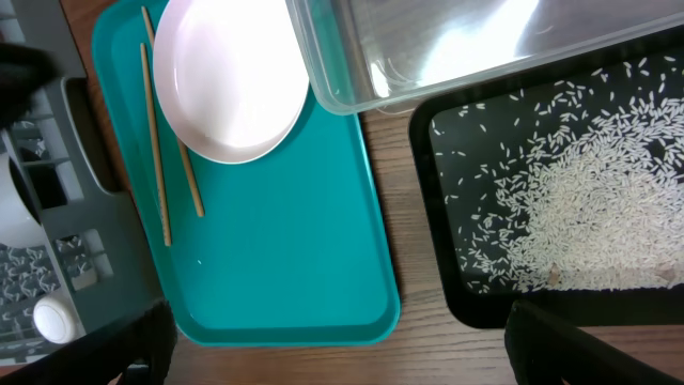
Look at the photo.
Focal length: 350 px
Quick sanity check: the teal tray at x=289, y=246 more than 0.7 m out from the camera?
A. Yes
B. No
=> B
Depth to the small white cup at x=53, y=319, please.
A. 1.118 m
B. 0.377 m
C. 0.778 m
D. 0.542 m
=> B
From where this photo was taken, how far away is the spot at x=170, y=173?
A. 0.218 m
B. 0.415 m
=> B
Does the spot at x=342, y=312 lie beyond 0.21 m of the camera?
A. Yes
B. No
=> A
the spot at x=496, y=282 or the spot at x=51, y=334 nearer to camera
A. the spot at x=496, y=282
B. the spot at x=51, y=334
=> A
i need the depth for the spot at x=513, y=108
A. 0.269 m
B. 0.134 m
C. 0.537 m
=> A
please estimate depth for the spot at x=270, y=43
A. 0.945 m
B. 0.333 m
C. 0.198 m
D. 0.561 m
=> B
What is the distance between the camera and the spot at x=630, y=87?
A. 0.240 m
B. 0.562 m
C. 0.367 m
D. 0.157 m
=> A
